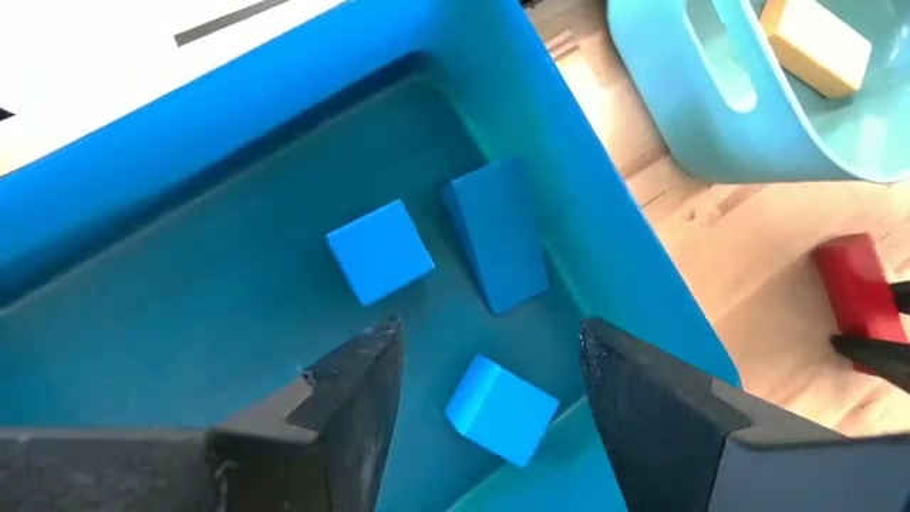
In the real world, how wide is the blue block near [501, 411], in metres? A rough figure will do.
about 0.04 metres
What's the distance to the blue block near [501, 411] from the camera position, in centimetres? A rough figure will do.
about 18 centimetres
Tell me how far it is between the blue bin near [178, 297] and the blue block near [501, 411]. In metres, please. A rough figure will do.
about 0.13 metres
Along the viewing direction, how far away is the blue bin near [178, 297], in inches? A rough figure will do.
about 7 inches
